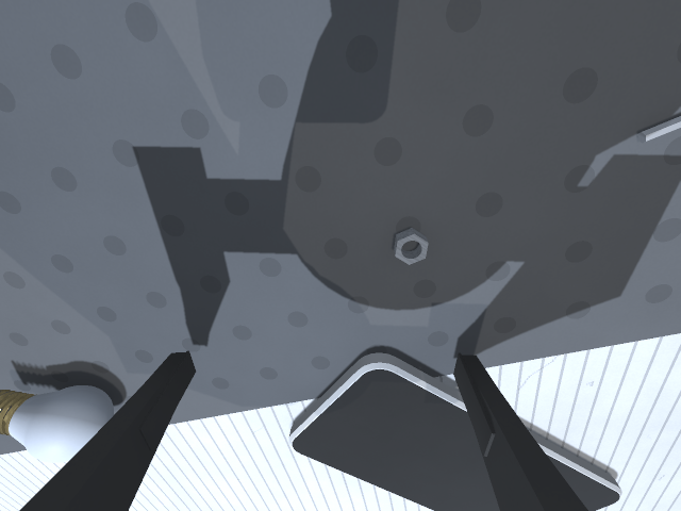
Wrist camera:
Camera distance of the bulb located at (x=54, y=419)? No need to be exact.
About 5 inches.
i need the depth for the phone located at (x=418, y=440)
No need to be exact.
About 5 inches.
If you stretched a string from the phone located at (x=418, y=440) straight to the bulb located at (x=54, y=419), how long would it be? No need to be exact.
About 6 inches.
